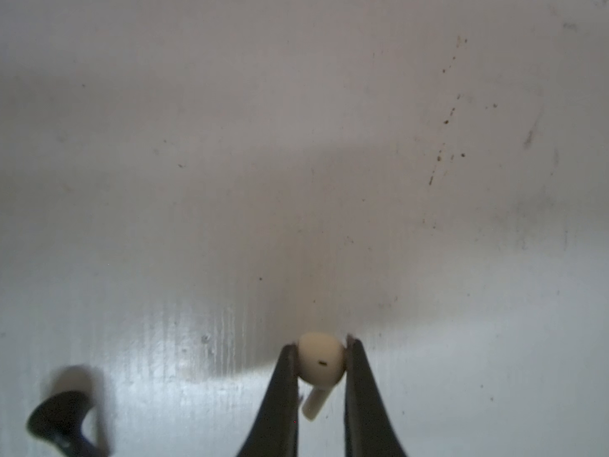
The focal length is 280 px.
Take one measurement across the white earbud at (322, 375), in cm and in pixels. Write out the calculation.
Real span ≈ 2.5 cm
Edges: (320, 332), (324, 402)
Span in pixels = √((324 − 320)² + (402 − 332)²) = 70 px
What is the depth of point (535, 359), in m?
0.141
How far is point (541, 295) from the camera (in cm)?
14.1
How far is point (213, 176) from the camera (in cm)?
10.7
